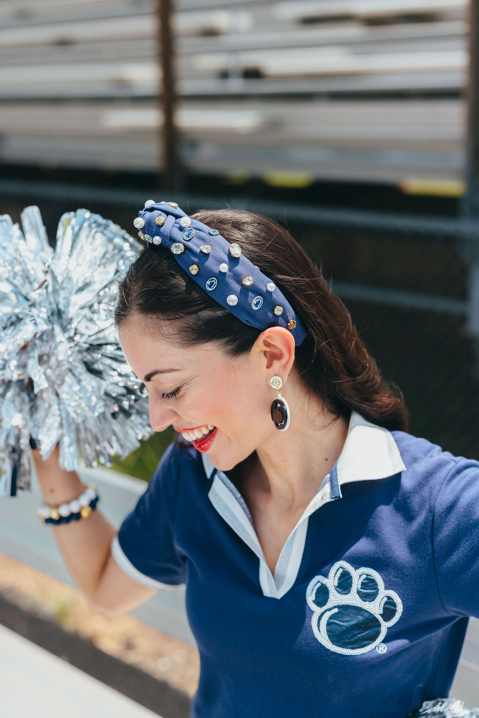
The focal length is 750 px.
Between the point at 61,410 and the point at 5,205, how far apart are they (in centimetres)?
634

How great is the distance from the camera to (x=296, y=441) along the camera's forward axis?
4.31ft

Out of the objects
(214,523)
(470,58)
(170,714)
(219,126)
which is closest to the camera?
(214,523)

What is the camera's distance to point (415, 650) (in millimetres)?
1186

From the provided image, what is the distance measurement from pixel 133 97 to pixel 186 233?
4.39 m

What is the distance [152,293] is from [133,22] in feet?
14.4

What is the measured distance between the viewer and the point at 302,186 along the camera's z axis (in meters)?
5.96

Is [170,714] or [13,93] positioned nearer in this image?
[170,714]

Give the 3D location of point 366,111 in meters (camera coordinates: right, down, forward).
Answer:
(0.71, -1.39, 4.19)

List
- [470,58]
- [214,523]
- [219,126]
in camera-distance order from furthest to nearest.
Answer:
[219,126] > [470,58] > [214,523]

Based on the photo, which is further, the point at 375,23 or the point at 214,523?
the point at 375,23

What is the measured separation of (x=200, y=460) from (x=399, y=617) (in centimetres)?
48

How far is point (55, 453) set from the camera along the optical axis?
4.88 ft

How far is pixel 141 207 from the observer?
15.9 ft

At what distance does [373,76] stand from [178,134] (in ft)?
4.55

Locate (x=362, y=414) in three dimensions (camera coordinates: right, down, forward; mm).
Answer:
(218, 99, 1324)

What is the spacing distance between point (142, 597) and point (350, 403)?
24.5 inches

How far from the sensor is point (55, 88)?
557 cm

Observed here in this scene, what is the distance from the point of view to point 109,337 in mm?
1420

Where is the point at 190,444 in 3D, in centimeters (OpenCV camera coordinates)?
(-10, 17, 144)

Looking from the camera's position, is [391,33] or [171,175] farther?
[171,175]

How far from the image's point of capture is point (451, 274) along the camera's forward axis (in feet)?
18.2

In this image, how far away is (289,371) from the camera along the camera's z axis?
125 centimetres
